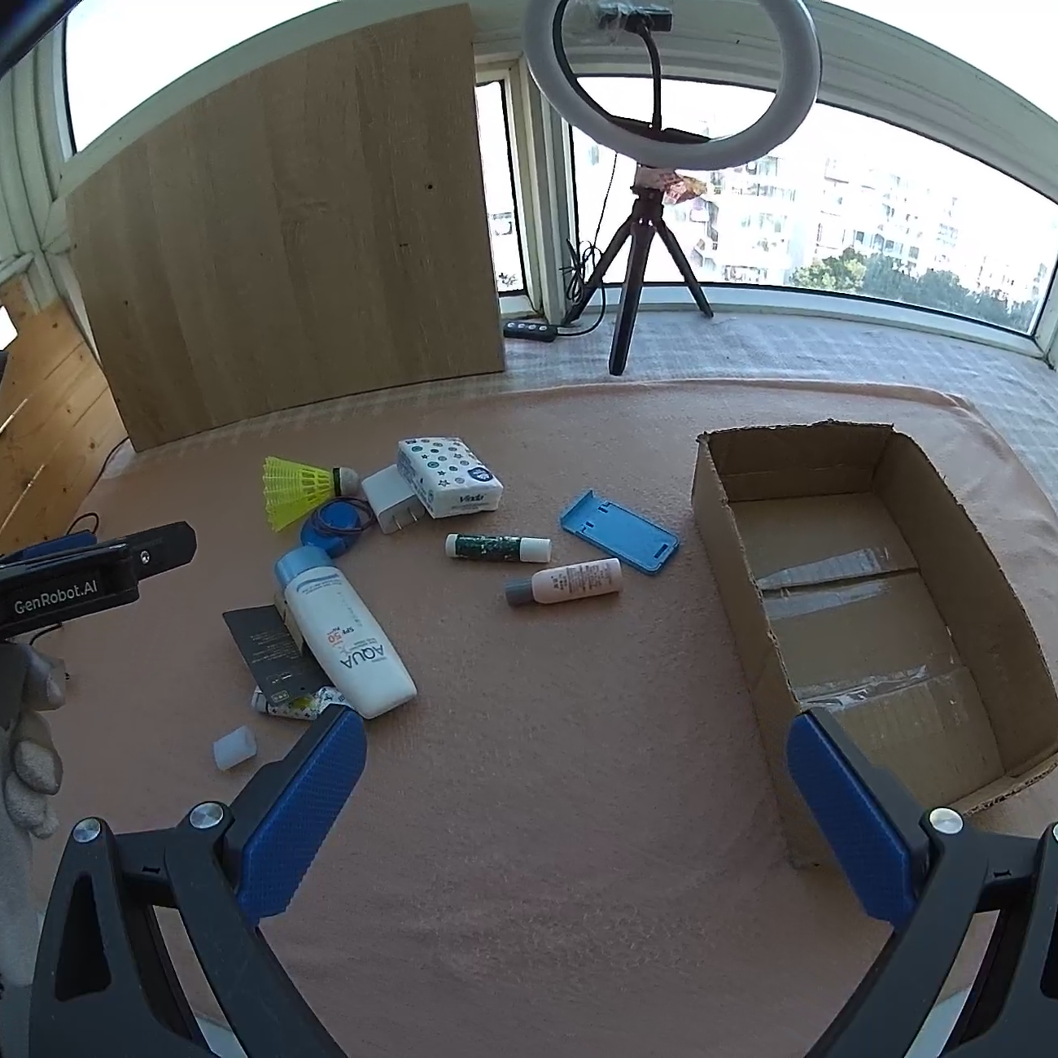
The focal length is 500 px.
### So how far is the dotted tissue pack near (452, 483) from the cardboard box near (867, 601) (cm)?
29.1 cm

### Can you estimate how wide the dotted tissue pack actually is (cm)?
6.1 cm

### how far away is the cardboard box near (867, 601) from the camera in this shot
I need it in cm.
29.2 cm

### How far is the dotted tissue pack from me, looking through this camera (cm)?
33.1 cm

